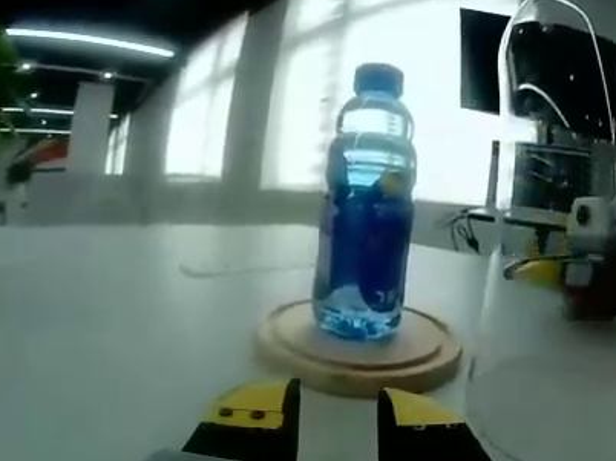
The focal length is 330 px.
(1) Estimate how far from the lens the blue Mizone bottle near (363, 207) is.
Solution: Looks like 213 mm.
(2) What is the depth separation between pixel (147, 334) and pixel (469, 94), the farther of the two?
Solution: 656 mm.
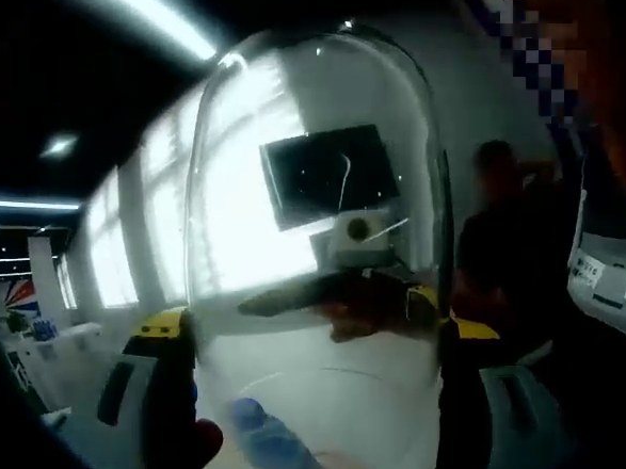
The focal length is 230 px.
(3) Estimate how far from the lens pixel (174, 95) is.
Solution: Looks like 1546 mm.
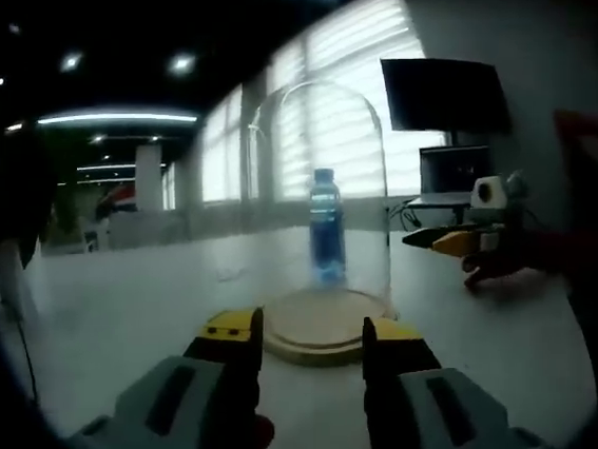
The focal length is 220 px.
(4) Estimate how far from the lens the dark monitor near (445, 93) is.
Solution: Looks like 735 mm.
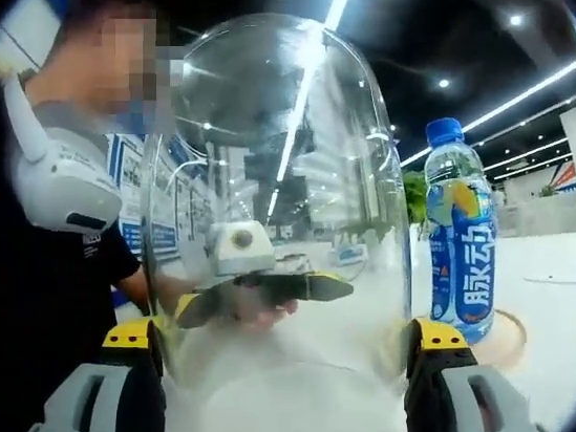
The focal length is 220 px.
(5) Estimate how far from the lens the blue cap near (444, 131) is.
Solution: Looks like 158 mm.
